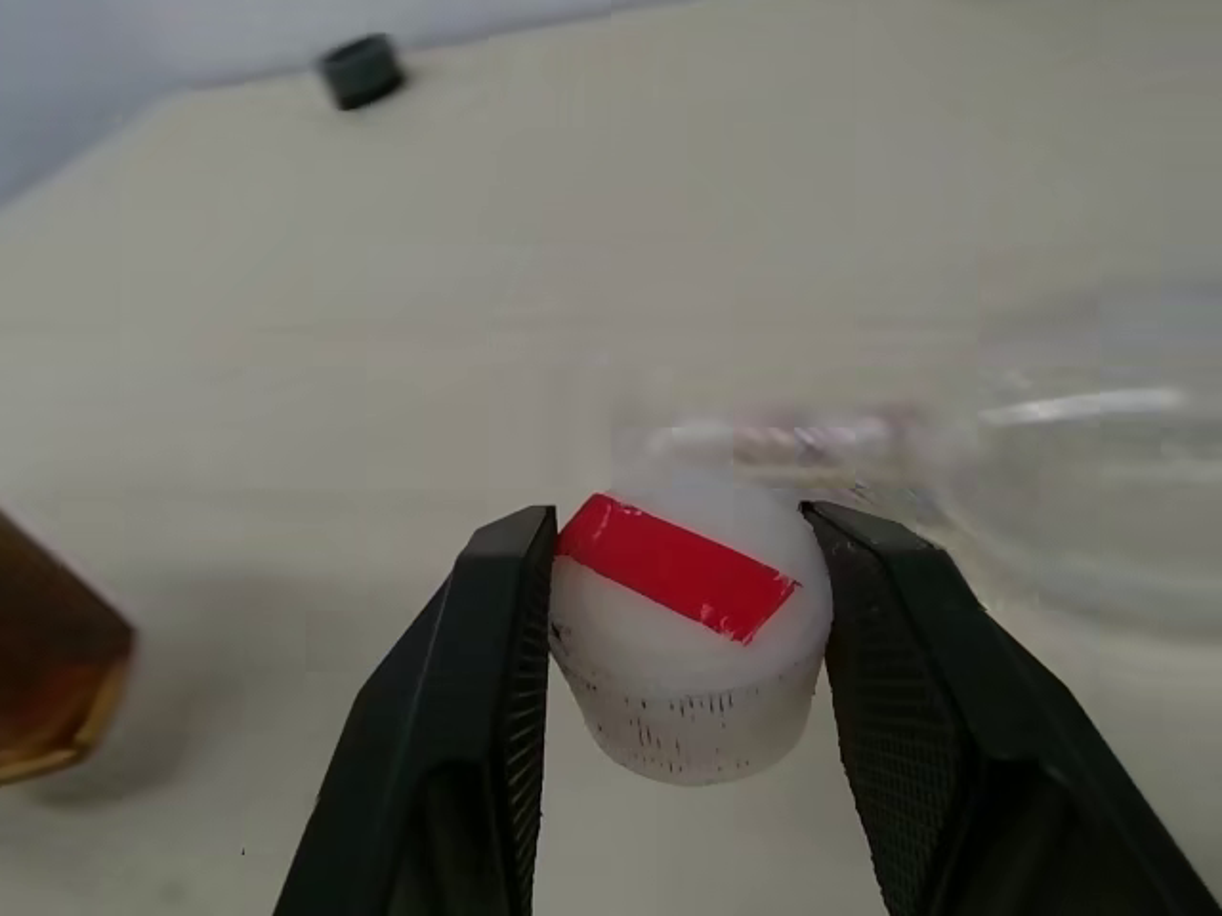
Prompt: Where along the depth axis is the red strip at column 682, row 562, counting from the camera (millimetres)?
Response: Looks like 84mm.

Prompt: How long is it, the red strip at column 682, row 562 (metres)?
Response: 0.026m.

